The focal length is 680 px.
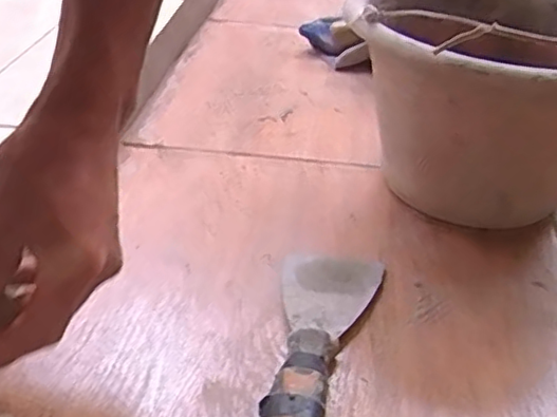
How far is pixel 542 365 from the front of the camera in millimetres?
421

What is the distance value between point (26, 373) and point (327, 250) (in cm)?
23.2

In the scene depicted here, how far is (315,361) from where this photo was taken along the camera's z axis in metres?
0.39

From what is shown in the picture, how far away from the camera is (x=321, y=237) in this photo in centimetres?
54.6

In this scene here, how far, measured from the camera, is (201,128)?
0.69 meters

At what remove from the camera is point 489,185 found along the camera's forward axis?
21.15 inches

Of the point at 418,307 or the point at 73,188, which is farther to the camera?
the point at 418,307

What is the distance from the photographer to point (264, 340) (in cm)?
43.5

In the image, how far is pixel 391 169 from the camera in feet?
1.90

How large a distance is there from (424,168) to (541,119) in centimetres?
12.1

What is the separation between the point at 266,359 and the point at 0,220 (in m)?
0.17

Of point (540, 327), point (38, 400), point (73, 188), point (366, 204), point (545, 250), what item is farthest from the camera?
point (366, 204)

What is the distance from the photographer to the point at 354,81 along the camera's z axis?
79.0cm

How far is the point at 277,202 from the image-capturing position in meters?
0.59

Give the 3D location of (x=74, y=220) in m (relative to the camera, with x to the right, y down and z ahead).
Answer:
(-0.097, 0.006, 0.328)

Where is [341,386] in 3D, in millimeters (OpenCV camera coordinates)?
(38, 107, 405)

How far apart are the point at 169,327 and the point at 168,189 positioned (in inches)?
6.74

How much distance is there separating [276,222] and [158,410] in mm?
213

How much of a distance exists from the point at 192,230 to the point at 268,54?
0.41 meters

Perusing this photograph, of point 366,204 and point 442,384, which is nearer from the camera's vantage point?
point 442,384

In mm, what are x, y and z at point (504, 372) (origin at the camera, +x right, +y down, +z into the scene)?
(141, 102, 417)

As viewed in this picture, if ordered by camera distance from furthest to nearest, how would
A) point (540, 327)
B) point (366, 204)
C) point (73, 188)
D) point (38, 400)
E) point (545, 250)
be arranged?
point (366, 204)
point (545, 250)
point (540, 327)
point (38, 400)
point (73, 188)

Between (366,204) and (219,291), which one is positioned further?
(366,204)
